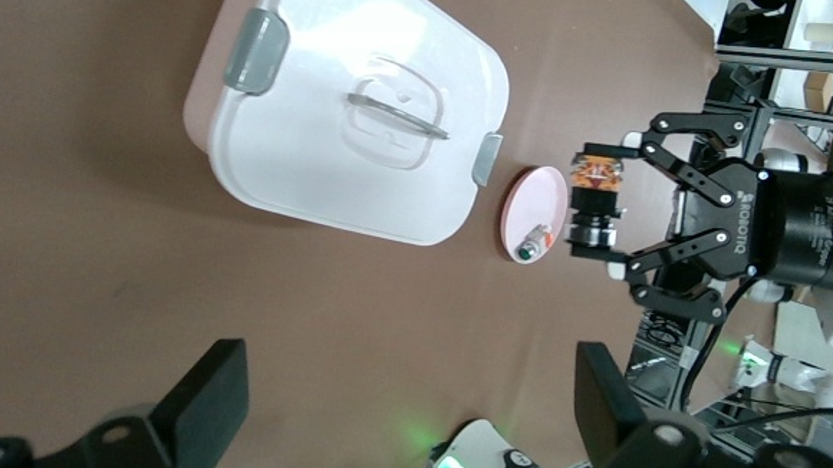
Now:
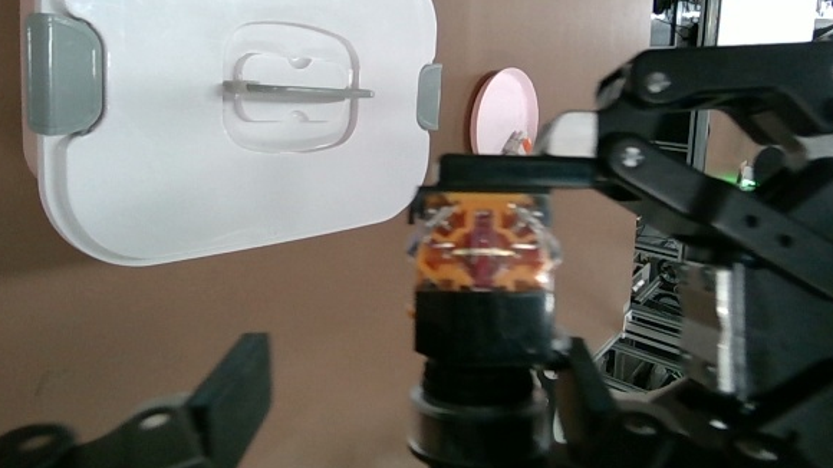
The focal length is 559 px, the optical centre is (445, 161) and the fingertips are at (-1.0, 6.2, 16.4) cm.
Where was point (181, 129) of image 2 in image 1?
[312, 116]
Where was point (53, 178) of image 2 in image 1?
[224, 120]
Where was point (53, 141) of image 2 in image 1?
[234, 94]
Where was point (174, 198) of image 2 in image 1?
[291, 164]
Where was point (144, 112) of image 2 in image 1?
[294, 95]
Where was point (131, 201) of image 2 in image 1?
[265, 154]
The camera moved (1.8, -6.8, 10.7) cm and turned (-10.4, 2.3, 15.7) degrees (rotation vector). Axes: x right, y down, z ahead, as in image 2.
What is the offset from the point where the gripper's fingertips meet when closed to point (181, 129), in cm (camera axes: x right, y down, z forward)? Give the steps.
Match in image 1: (312, 116)
Lens distortion: small
With the camera's turn undone = (312, 116) rotated by (10.4, -2.3, -15.7) degrees = (263, 54)
Shift in x = 263 − 181 = 82 px
Pixels from centre = 263 − 445 = -182 px
Depth = (focal length × move right − pixels from centre × move ahead) / shift = (559 × 1.8 − (-182) × 10.7) / 82 = (1006.2 − (-1947.4)) / 82 = 2953.6 / 82 = 36.0 cm
Right of the camera ≈ -17.2 cm
Down from the camera ≈ -2.0 cm
Offset = (right, down, depth) − fingertips = (-17.2, -2.0, 36.0) − (-1.0, 6.2, 16.4) = (-16.2, -8.2, 19.6) cm
Is that point where the fingertips would close? no
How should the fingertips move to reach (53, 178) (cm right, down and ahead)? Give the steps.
Match in image 1: (224, 120)
Lens distortion: small
With the camera's turn undone = (224, 120) rotated by (10.4, -2.3, -15.7) degrees = (176, 83)
Shift in x = 176 − 53 = 123 px
Pixels from centre = 176 − 445 = -269 px
Depth = (focal length × move right − pixels from centre × move ahead) / shift = (559 × 1.8 − (-269) × 10.7) / 123 = (1006.2 − (-2878.3)) / 123 = 3884.5 / 123 = 31.6 cm
Right of the camera ≈ -22.4 cm
Down from the camera ≈ 1.0 cm
Offset = (right, down, depth) − fingertips = (-22.4, 1.0, 31.6) − (-1.0, 6.2, 16.4) = (-21.4, -5.2, 15.2) cm
Is that point where the fingertips would close? no
